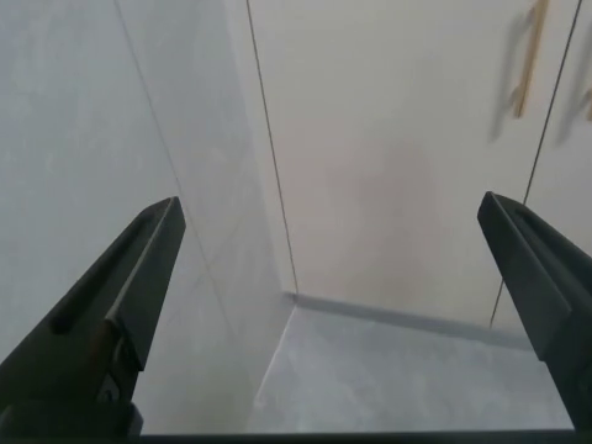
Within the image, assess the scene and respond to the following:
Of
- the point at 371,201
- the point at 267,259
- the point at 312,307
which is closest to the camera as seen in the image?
the point at 371,201

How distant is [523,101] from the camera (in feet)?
1.69

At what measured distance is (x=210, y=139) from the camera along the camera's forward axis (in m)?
0.59

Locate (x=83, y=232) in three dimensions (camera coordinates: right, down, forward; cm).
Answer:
(-21.1, 1.0, 40.2)

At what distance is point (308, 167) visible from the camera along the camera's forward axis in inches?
28.28

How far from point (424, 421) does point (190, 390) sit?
482mm

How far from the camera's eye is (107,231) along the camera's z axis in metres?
0.43

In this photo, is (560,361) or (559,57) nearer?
(560,361)

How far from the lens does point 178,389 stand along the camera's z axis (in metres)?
0.58

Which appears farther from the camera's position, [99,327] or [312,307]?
[312,307]

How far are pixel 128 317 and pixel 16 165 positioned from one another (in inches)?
12.94

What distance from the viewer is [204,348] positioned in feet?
2.11

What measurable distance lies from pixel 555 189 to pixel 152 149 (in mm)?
572

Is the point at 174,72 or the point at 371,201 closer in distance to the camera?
the point at 174,72

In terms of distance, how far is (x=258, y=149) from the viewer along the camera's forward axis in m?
0.73

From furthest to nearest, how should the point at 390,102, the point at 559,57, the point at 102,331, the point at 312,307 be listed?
the point at 312,307 → the point at 390,102 → the point at 559,57 → the point at 102,331

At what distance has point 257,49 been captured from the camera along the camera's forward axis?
60.9cm

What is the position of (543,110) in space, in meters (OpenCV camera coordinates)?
(0.333, -0.150, 0.532)

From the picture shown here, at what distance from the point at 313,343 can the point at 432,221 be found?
0.44m

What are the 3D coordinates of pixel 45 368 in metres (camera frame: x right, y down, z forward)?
(-0.043, 0.025, 0.069)

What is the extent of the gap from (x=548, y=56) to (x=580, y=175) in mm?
188

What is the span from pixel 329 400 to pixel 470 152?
581 mm

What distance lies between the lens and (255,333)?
2.736ft
